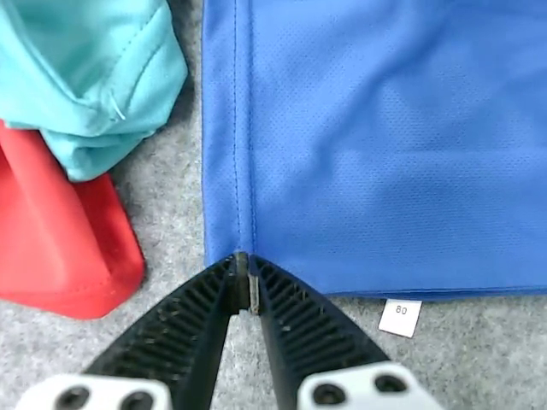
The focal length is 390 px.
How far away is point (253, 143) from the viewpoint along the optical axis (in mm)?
146

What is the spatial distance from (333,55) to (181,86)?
60mm

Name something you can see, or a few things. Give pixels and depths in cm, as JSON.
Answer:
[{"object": "teal shirt", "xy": [85, 77], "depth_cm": 12.2}, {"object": "small white tag", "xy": [401, 316], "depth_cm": 15.2}, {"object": "blue shirt", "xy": [385, 146], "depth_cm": 14.6}]

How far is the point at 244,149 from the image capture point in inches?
5.73

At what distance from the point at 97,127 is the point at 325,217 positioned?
0.274 feet

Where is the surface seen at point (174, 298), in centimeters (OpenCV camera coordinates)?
(-2.3, 2.6, 10.3)

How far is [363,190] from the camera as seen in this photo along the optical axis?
0.14m

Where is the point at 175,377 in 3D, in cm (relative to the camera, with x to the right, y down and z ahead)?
(-1.7, 3.5, 7.7)

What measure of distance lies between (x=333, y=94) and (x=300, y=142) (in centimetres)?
2.2

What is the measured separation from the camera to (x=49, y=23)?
0.12m

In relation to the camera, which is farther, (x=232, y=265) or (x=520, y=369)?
(x=520, y=369)

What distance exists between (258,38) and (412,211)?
87 millimetres

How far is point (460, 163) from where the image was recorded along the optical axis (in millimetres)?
145

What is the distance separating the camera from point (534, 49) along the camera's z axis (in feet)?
0.50

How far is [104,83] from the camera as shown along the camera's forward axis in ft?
0.41

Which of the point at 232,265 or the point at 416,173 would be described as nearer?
the point at 232,265

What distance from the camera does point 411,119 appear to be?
14.7 cm
